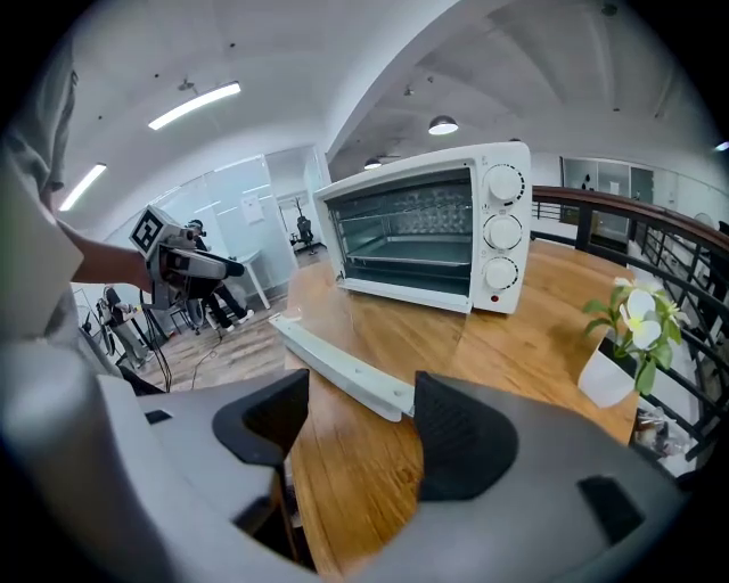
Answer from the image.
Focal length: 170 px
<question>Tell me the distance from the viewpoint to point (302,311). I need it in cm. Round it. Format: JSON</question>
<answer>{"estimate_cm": 44}</answer>
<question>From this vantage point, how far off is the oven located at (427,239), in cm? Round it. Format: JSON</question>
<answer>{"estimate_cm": 50}</answer>
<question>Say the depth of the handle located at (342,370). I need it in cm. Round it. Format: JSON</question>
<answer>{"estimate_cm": 19}</answer>
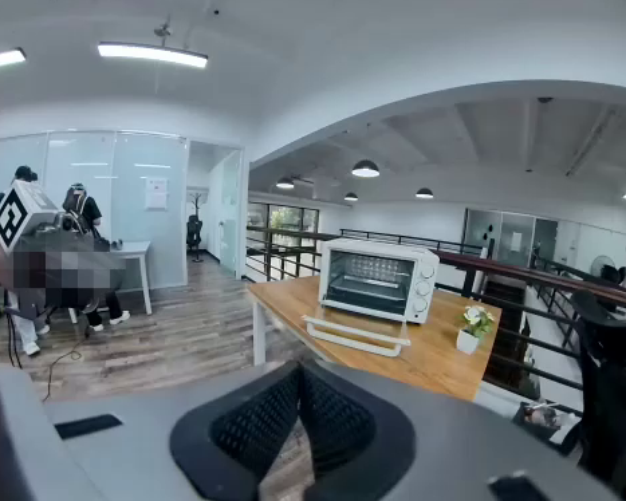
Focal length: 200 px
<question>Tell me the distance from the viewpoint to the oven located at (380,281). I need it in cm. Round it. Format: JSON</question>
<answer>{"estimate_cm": 97}</answer>
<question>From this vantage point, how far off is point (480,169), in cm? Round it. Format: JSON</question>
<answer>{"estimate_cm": 444}</answer>
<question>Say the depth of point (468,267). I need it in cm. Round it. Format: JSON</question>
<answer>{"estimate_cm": 115}</answer>
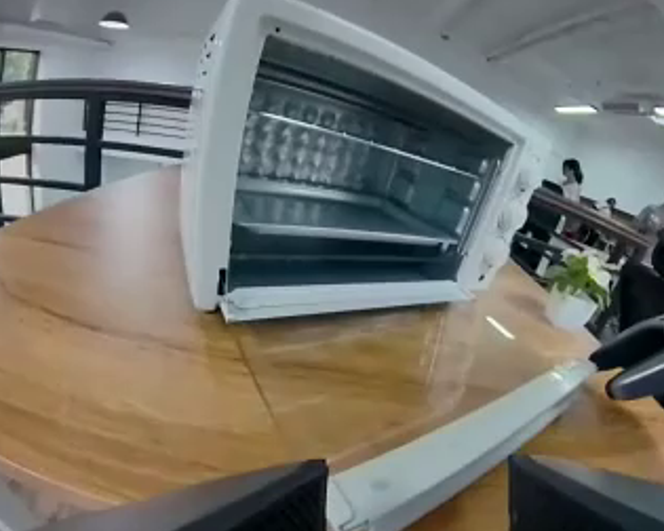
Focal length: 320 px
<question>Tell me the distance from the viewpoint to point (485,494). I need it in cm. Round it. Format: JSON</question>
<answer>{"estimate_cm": 18}</answer>
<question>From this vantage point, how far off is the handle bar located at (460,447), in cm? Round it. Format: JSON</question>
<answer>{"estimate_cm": 16}</answer>
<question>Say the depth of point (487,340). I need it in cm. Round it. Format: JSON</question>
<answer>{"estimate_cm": 38}</answer>
